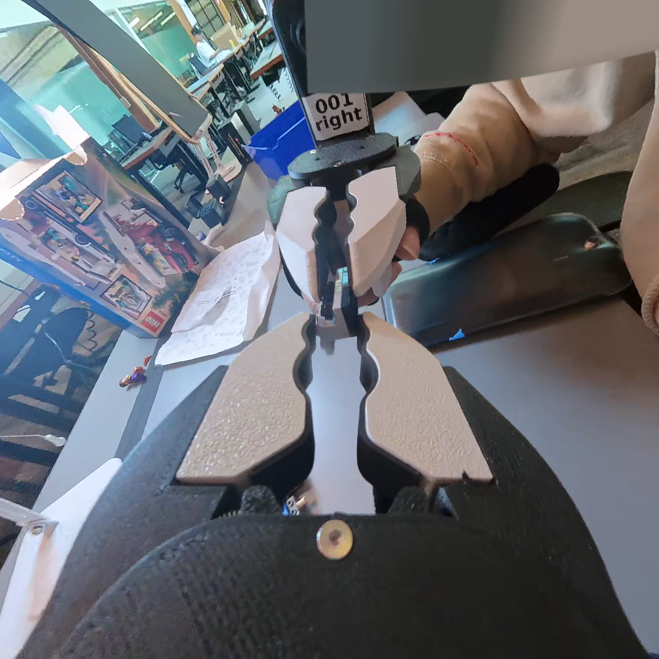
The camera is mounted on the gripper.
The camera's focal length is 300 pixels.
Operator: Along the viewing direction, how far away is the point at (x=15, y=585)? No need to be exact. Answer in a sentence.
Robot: The point at (x=15, y=585) appears at a camera distance of 357 mm.
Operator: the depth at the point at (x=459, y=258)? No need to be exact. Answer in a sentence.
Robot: The camera depth at the point at (x=459, y=258) is 320 mm.
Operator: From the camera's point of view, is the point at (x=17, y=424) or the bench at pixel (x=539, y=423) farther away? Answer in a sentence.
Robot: Measured from the camera, the farther of the bench at pixel (x=539, y=423) and the point at (x=17, y=424) is the point at (x=17, y=424).
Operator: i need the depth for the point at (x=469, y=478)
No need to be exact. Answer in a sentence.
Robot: The camera is separated from the point at (x=469, y=478) by 62 mm.
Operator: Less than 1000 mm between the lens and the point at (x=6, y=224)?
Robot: yep
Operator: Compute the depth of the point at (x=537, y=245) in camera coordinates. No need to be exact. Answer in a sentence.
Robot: Seen from the camera, the point at (x=537, y=245) lies at a depth of 284 mm.
